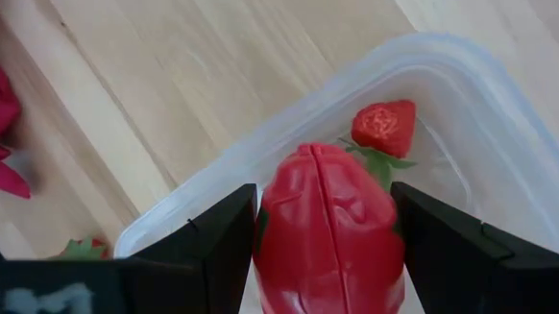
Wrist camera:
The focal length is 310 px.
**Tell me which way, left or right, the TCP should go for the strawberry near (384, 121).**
I'd say right.

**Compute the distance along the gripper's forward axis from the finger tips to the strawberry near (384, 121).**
5 cm forward.

